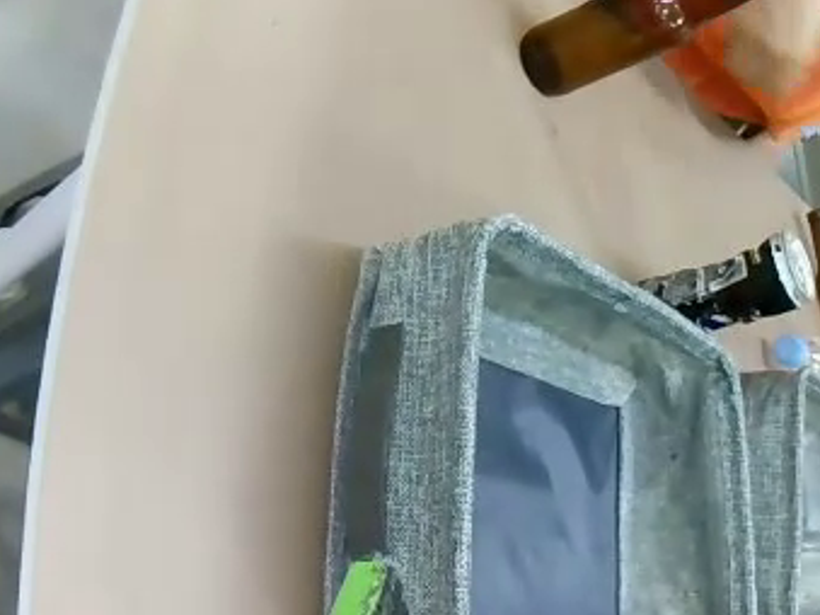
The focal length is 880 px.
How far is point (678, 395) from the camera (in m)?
0.596
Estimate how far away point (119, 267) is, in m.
0.341
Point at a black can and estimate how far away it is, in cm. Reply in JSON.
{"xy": [767, 282], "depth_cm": 57.8}
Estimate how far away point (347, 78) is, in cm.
47.0
